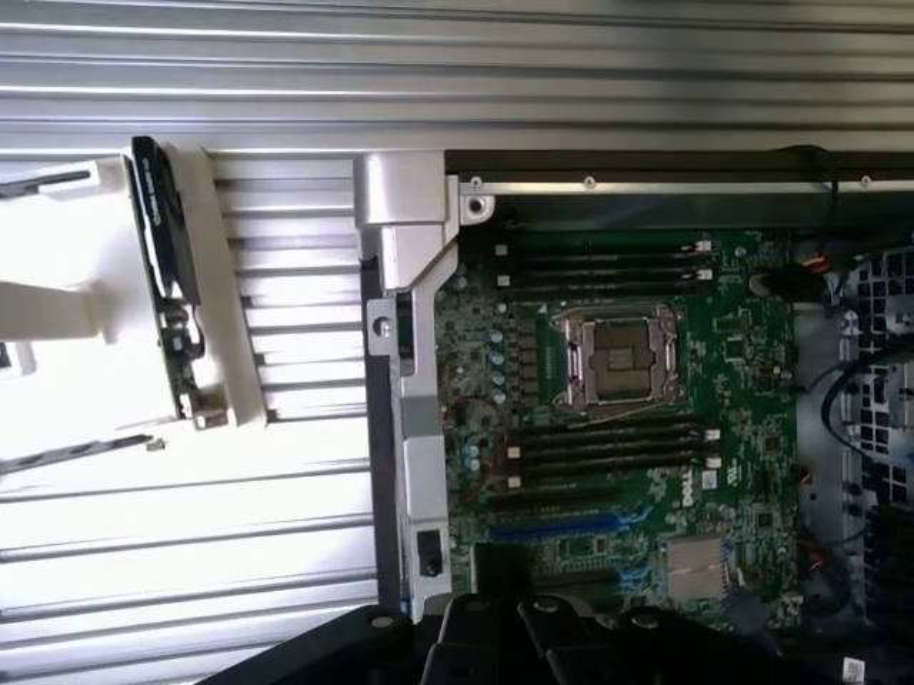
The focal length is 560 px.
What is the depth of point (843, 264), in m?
0.45
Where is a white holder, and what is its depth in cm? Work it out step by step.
Location: (84, 313)
Edges: (56, 288), (56, 340)
Size in pixels = 340 - 288 = 52 px
Actual size ≈ 3.1 cm
Depth = focal length × actual size / size in pixels = 560 × 3.1 / 52 = 33.4 cm
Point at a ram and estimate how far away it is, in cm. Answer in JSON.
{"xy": [607, 277], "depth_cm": 40.3}
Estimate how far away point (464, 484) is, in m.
0.39
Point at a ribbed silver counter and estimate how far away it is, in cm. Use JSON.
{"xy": [186, 570], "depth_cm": 38.2}
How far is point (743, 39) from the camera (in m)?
0.43
